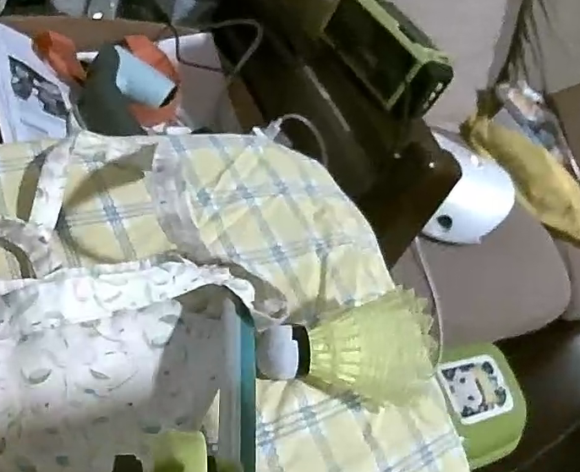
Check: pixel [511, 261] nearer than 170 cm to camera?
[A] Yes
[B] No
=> A
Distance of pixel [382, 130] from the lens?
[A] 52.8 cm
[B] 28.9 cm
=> A
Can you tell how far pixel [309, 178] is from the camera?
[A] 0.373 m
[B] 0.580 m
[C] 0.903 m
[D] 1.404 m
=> A
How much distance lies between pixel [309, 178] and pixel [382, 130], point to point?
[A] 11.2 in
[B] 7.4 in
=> B
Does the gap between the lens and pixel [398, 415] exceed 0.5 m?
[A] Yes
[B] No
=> B
